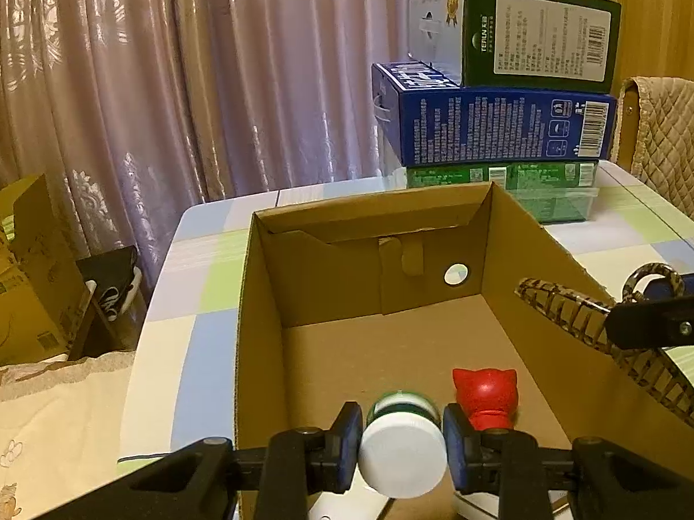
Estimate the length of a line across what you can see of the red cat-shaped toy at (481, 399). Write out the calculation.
Actual span ≈ 4.7 cm
Edges: (455, 400), (518, 398)
Apparent span = sqrt((518 - 455)^2 + (400 - 398)^2) = 63 px
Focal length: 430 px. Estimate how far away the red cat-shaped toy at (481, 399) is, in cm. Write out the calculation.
Depth = focal length * actual span / apparent span = 430 * 4.7 / 63 = 32.1 cm
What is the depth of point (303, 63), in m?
1.197
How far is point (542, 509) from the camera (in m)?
0.067
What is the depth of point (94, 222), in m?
1.298
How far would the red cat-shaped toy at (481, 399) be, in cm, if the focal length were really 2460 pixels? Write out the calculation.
Depth = focal length * actual span / apparent span = 2460 * 4.7 / 63 = 183.5 cm
